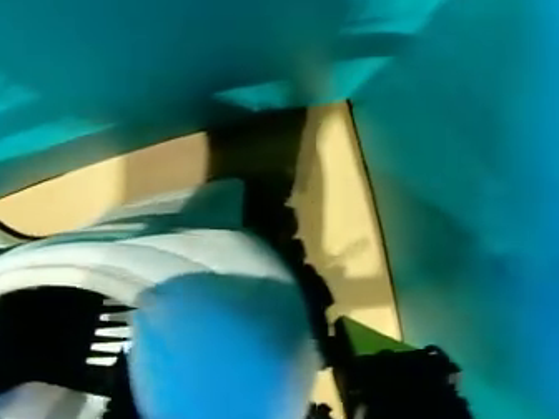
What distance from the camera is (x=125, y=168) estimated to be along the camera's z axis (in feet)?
0.51

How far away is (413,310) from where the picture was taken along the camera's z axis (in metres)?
0.14

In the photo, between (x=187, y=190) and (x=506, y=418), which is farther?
(x=187, y=190)

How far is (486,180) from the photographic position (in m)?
0.07

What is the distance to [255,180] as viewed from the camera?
0.522 feet

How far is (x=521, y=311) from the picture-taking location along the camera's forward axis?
63mm

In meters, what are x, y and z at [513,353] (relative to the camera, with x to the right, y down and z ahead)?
(0.057, 0.037, 0.068)

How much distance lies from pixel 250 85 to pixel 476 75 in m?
0.07

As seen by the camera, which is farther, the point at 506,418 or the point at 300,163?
the point at 300,163

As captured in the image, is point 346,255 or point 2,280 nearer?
point 2,280

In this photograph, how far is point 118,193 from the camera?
6.18 inches

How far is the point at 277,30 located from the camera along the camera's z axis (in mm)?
68

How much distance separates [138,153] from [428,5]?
0.14 meters

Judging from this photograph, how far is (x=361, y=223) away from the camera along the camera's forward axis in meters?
0.16

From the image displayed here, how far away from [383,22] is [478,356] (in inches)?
3.83

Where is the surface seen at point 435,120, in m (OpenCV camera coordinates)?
(0.041, -0.023, 0.085)

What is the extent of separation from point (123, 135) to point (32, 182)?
0.235ft
